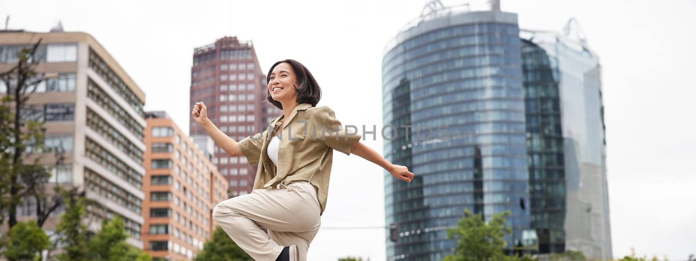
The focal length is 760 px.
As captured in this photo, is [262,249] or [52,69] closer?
[262,249]

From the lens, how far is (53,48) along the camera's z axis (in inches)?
2515

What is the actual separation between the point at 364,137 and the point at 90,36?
217ft

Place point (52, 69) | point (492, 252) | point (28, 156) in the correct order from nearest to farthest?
1. point (28, 156)
2. point (492, 252)
3. point (52, 69)

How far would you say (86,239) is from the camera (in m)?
41.8

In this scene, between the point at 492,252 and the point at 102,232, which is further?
the point at 492,252

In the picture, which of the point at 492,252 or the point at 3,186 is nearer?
the point at 3,186

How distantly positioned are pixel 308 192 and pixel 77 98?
6348 centimetres

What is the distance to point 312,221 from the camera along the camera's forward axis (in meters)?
4.60

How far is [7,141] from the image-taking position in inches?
1232

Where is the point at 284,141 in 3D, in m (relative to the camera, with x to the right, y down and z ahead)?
(-0.39, 0.07, 4.65)

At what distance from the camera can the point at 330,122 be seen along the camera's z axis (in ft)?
15.1

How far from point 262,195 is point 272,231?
0.34 m

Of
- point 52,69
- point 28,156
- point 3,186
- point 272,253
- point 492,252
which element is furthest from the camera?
point 52,69

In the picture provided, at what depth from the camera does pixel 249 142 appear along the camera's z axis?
502 cm

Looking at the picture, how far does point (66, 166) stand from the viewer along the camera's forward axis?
203 feet

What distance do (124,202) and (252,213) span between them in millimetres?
78208

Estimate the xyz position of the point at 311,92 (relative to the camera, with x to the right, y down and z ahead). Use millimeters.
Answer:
(-237, -248, 4969)

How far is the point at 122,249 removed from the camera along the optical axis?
4072cm

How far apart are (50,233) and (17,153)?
27.9 meters

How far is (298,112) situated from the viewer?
188 inches

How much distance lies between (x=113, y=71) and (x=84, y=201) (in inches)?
1411

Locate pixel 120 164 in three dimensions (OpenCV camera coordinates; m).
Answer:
(-23.23, 3.44, 77.75)
